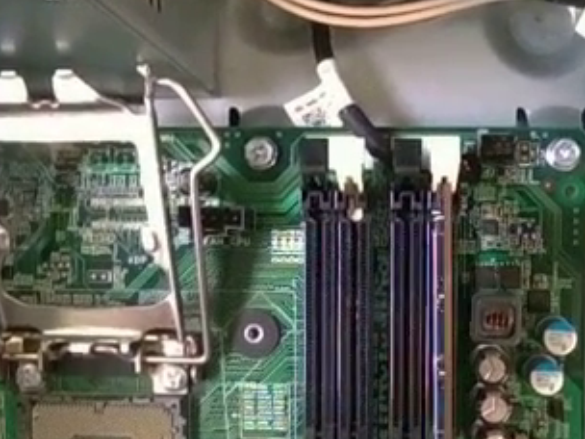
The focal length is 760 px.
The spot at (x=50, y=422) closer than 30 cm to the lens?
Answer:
Yes.
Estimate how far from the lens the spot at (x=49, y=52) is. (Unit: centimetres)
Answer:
~16.0 cm.
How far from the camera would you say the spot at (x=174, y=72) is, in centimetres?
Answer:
~17.3 cm.
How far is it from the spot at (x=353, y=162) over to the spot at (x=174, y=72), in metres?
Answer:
~0.043 m.
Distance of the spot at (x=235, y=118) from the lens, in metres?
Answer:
~0.200 m.
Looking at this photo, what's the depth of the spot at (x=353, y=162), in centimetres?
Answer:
~16.9 cm.
